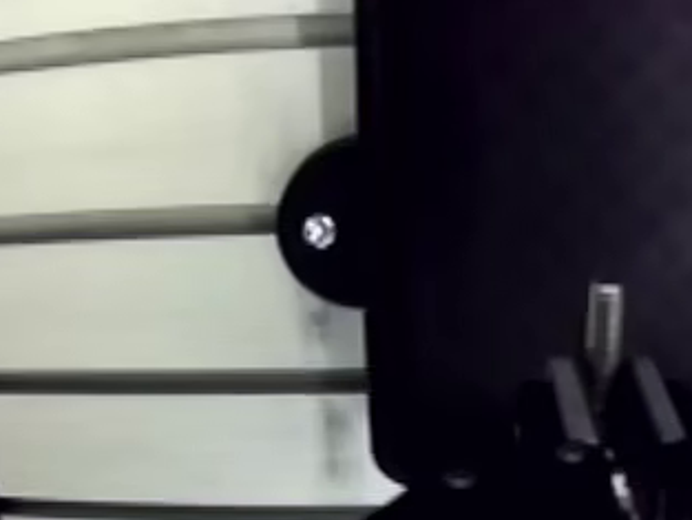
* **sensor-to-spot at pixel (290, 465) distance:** 25.7 cm.
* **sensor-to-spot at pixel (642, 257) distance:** 22.0 cm.
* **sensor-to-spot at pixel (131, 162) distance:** 22.4 cm.
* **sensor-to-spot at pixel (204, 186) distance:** 22.5 cm.
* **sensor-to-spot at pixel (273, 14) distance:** 20.7 cm.
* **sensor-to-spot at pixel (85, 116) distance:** 22.0 cm.
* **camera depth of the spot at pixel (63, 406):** 25.5 cm.
